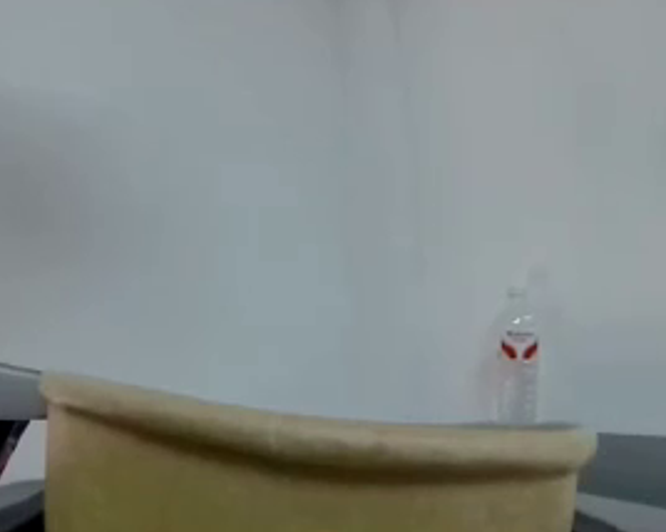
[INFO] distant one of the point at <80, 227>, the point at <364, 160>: The point at <364, 160>
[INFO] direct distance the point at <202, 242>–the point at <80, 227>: 20.0 cm
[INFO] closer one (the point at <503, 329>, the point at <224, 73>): The point at <503, 329>
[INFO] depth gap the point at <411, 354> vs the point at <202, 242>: 11.9 cm
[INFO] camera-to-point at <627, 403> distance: 46.1 cm
